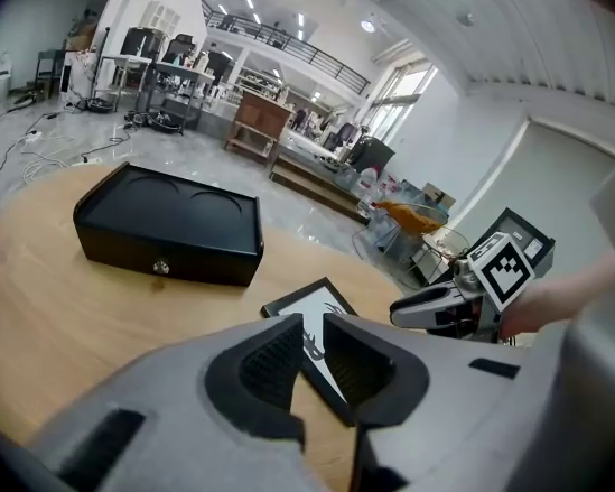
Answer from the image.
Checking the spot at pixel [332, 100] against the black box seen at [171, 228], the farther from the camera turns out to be the spot at pixel [332, 100].
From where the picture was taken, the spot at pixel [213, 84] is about 5.9 ft away.
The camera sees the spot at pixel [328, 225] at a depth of 5.5 ft.
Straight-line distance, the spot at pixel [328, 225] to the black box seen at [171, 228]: 5.1 ft.
